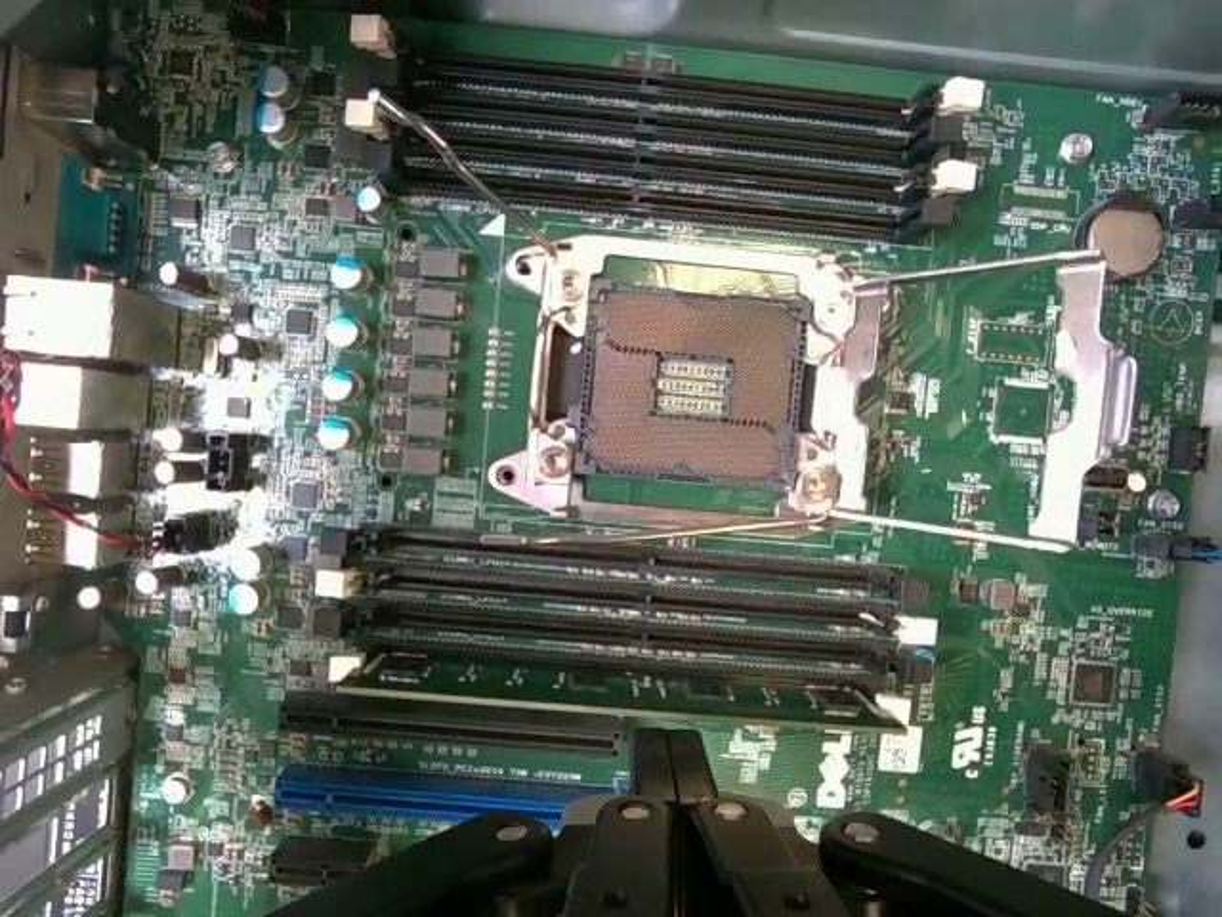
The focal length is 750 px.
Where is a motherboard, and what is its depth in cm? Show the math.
Location: (1039, 409)
Edge pixels: (130, 458), (1205, 458)
Apparent size = 1205 - 130 = 1075 px
Physical size ≈ 29.7 cm
Distance = focal length × physical size / apparent size = 750 × 29.7 / 1075 = 20.7 cm
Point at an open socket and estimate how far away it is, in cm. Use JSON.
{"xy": [694, 379], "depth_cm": 20.6}
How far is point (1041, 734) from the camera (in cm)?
21.2
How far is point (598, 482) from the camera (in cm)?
20.5
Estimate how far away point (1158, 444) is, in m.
0.209
